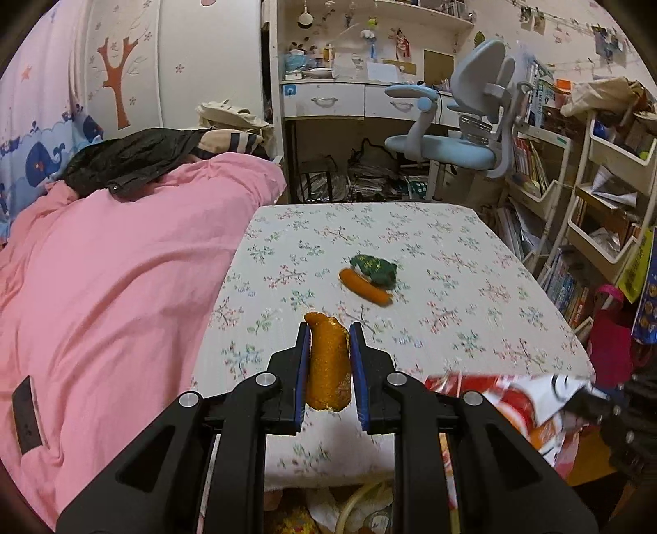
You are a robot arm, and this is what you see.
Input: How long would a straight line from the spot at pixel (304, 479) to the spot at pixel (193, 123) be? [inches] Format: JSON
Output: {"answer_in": 57.1}
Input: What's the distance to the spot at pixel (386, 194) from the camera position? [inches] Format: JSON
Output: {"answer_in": 64.5}
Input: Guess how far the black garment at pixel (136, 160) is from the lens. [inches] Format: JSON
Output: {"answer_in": 24.1}
